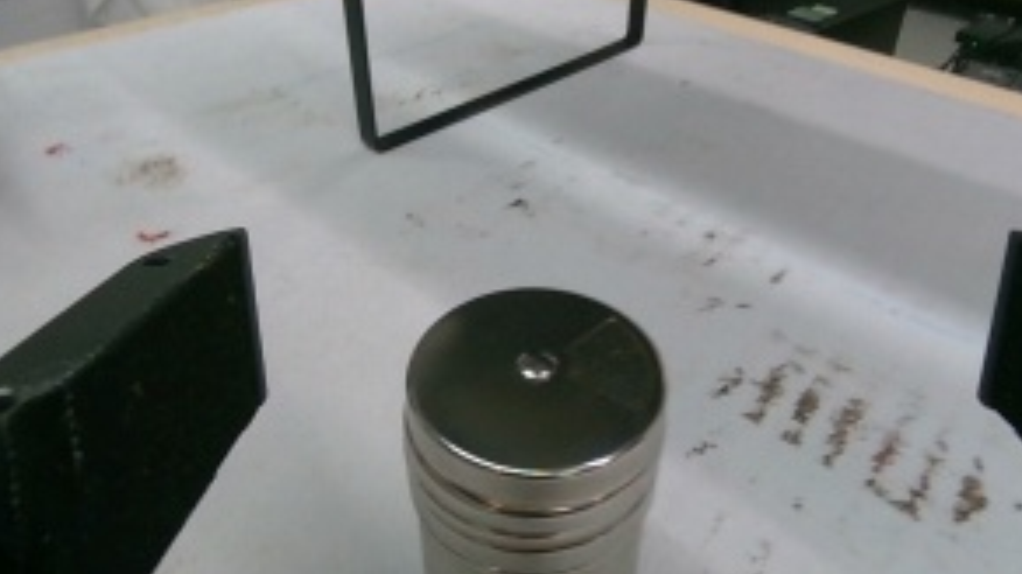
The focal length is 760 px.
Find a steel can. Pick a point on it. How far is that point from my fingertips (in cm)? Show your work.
Where the fingertips would meet: pixel (609, 255), depth ≈ 11.2 cm
Steel can: pixel (537, 372), depth ≈ 11.6 cm
Ahead = object depth - fingertip depth = 11.6 - 11.2 = 0.4 cm
Right of the fingertips ≈ -1.1 cm
Down from the fingertips ≈ 1.8 cm
Straight-line distance = √(ahead² + right² + down²) = √(0.4² + (-1.1)² + 1.8²) = 2.1 cm
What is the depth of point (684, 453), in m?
0.202
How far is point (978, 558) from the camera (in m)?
0.178
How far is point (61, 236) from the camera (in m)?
0.279
